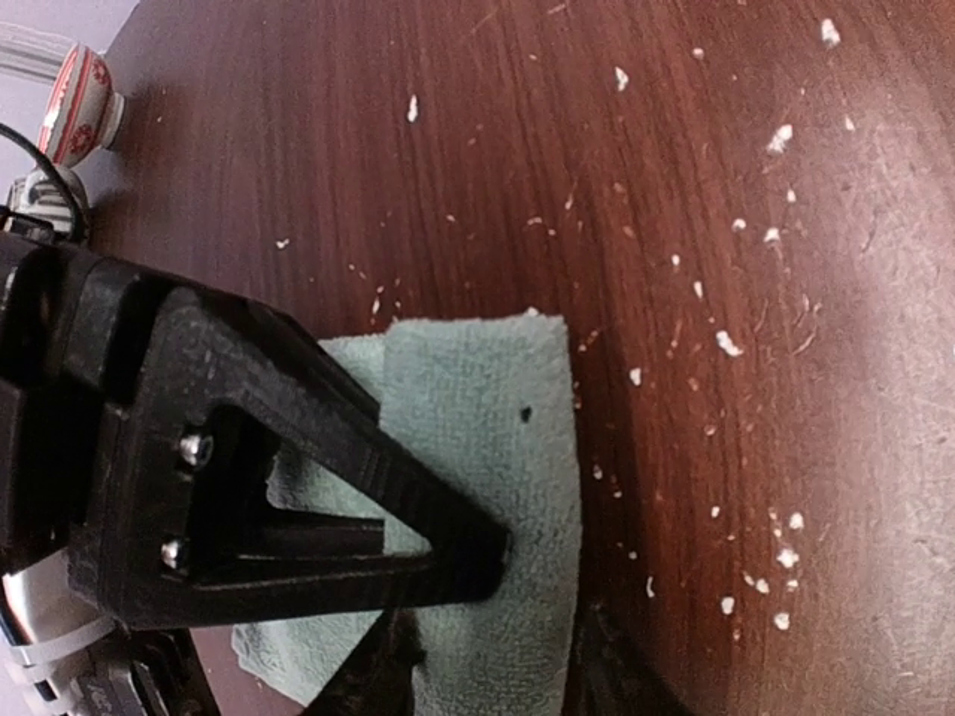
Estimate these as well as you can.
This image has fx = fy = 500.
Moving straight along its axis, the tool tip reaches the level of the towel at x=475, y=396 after 0.022 m.
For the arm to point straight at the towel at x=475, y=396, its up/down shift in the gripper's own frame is 0.044 m up.
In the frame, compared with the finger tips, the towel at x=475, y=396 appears higher.
